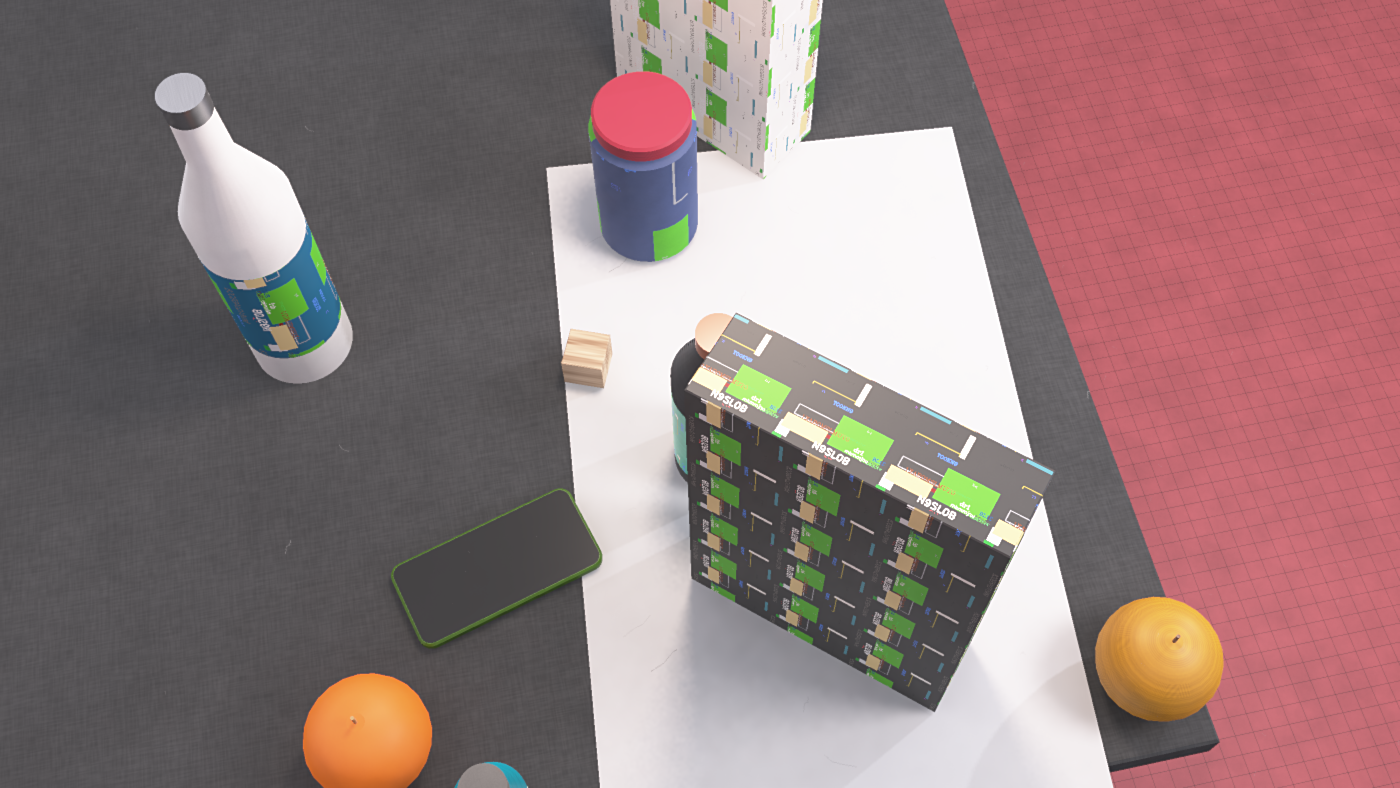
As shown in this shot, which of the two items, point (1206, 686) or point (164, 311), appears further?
point (164, 311)

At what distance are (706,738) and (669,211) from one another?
1.281 ft

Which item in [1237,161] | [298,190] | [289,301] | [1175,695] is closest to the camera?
[1175,695]

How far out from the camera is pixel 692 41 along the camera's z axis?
3.734ft

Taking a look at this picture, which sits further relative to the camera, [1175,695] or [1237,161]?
[1237,161]

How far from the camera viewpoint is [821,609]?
96.7 cm

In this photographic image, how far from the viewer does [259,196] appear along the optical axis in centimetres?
96.1

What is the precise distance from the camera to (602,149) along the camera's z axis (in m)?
1.074

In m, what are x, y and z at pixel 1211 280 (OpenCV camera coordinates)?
(0.725, -0.161, 2.102)

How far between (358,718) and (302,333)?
0.968 feet

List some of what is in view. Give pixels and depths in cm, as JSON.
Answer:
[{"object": "bottle", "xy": [254, 242], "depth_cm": 97.2}, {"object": "box", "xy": [848, 508], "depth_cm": 81.3}]

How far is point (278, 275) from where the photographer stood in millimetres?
1011

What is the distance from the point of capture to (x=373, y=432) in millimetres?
1117

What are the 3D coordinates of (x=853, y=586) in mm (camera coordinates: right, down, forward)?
(94, 117, 904)

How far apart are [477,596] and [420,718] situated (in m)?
0.112

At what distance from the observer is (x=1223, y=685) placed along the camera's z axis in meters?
1.833

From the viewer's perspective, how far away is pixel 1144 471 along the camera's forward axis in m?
1.967

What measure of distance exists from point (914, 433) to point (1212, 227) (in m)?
1.516
